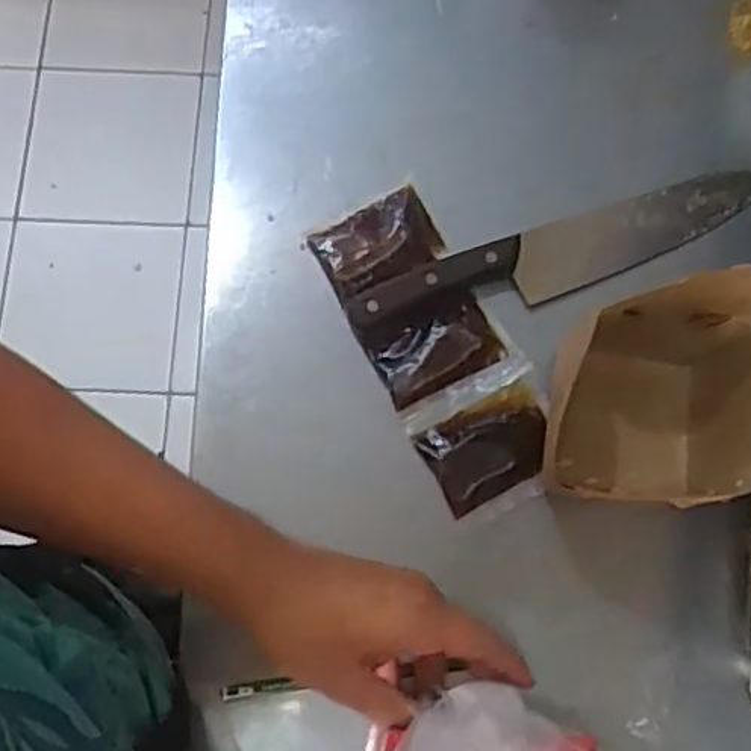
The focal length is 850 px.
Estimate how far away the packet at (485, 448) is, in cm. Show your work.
Edge pixels: (426, 469), (544, 410)
Physical span ≈ 7.9 cm
Span in pixels = sqrt((544 - 426)^2 + (469 - 410)^2) = 132 px
Distance from the camera = focal length * physical span / span in pixels = 850 * 7.9 / 132 = 50.9 cm
